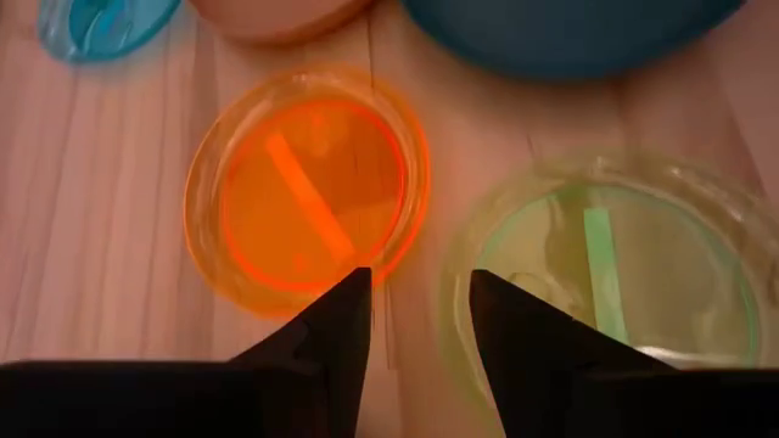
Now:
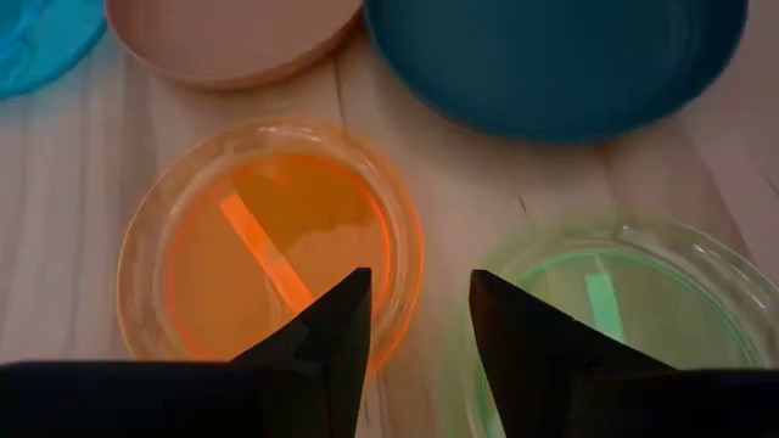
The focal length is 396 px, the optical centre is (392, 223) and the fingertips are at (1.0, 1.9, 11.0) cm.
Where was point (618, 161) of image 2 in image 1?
[633, 98]
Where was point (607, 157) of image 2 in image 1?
[623, 91]
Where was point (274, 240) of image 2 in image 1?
[309, 175]
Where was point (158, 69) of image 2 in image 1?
[220, 28]
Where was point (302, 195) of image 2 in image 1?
[333, 135]
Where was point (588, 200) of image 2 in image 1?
[598, 135]
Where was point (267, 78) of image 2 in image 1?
[307, 31]
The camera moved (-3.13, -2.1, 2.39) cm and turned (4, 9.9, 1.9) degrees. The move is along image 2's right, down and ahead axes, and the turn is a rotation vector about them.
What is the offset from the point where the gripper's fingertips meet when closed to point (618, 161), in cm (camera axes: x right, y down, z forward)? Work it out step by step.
In image 1: (633, 98)
Lens distortion: small
Corrected for the turn = (633, 98) rotated by (-4, -9.9, -1.9) degrees = (541, 131)
Disparity in x = 541 - 618 = -77 px
Pixels from centre = 541 - 392 = 149 px
Depth = (focal length · move right - pixels from centre · move ahead) / disparity = (396 · (-3.13) - 149 · 2.39) / (-77) = (-1239.48 - 356.11) / (-77) = -1595.59 / (-77) = 20.7 cm
Right of the camera = (x - centre x) · depth / focal length = (618 - 392) · 20.7 / 396 = 11.8 cm
Down from the camera = (y - centre y) · depth / focal length = (161 - 223) · 20.7 / 396 = -3.2 cm
From the fingertips = (right, down, depth) - fingertips = (11.8, -3.2, 20.7) - (1.0, 1.9, 11.0) = (10.8, -5.1, 9.7) cm
Between the fingers? no
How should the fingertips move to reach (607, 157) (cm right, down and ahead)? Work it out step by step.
In image 1: (623, 91)
Lens distortion: small
Corrected for the turn = (623, 91) rotated by (-4, -9.9, -1.9) degrees = (532, 124)
Disparity in x = 532 - 607 = -75 px
Pixels from centre = 532 - 392 = 140 px
Depth = (focal length · move right - pixels from centre · move ahead) / disparity = (396 · (-3.13) - 140 · 2.39) / (-75) = (-1239.48 - 334.6) / (-75) = -1574.08 / (-75) = 21.0 cm
Right of the camera = (x - centre x) · depth / focal length = (607 - 392) · 21.0 / 396 = 11.4 cm
Down from the camera = (y - centre y) · depth / focal length = (157 - 223) · 21.0 / 396 = -3.5 cm
From the fingertips = (right, down, depth) - fingertips = (11.4, -3.5, 21.0) - (1.0, 1.9, 11.0) = (10.4, -5.4, 10.0) cm
Between the fingers? no
